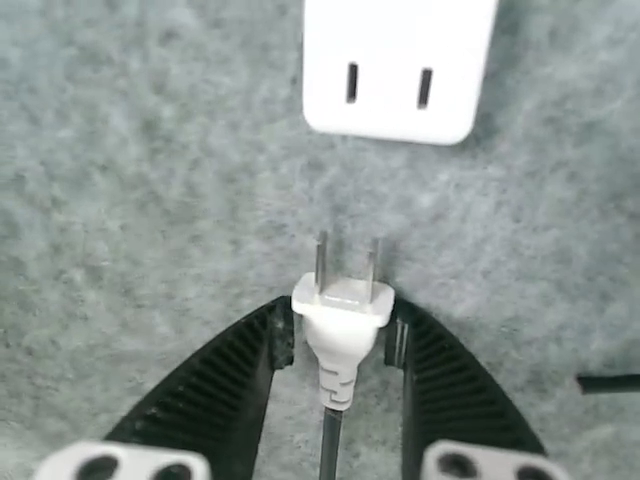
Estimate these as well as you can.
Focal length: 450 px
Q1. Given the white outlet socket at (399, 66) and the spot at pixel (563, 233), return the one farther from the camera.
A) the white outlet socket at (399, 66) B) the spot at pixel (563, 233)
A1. B

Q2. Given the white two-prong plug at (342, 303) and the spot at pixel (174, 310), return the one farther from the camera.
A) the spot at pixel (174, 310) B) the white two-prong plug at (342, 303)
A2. A

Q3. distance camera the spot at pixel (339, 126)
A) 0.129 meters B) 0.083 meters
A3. B

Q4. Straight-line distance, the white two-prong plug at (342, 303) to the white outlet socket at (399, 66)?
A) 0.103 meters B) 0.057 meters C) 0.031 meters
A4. B

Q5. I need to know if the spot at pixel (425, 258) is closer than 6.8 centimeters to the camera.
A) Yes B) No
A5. B

